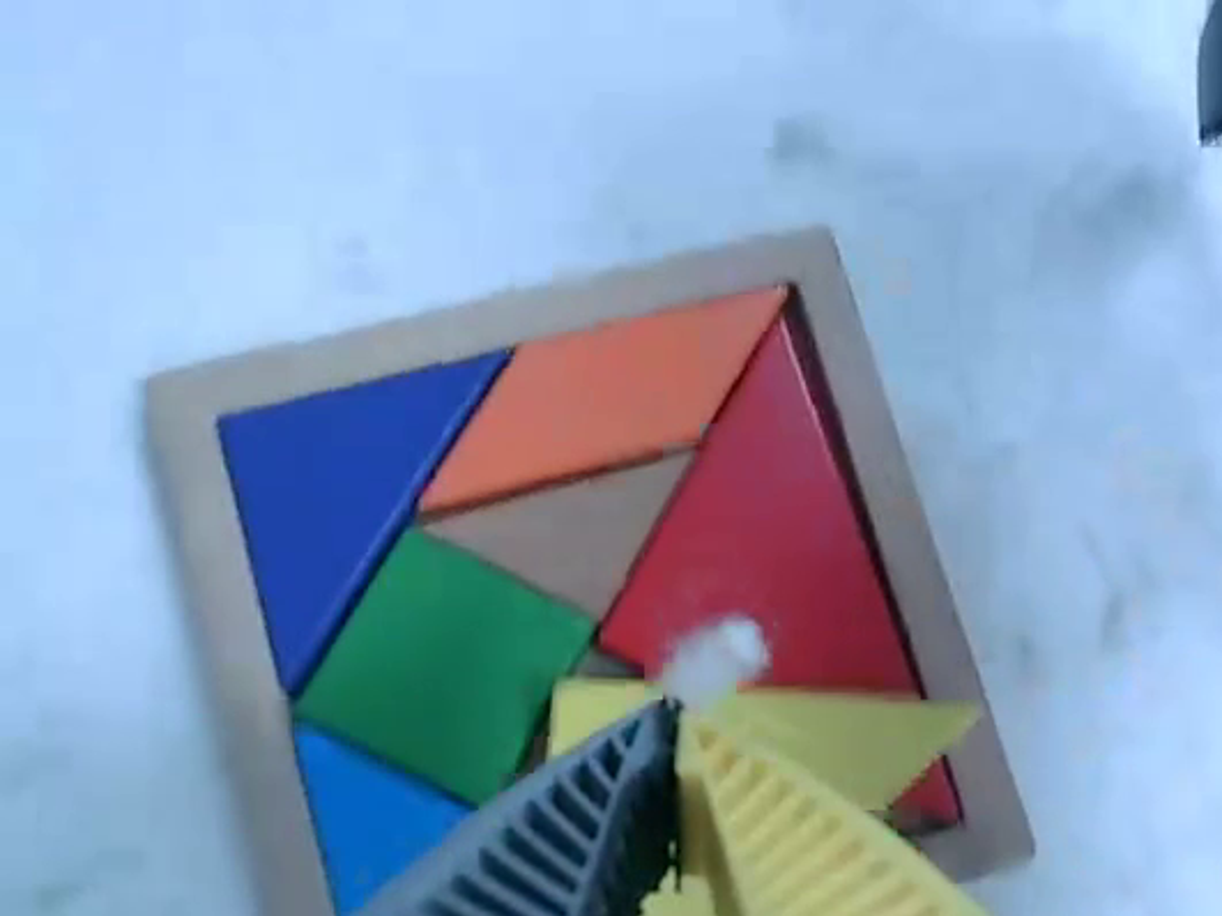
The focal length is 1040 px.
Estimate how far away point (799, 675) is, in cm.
17.4
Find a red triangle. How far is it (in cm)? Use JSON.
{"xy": [760, 530], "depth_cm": 17.8}
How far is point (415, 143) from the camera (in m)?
0.193
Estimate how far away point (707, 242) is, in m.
0.196
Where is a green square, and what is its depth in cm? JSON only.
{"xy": [449, 657], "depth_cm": 16.8}
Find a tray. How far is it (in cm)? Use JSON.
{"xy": [910, 493], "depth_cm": 18.3}
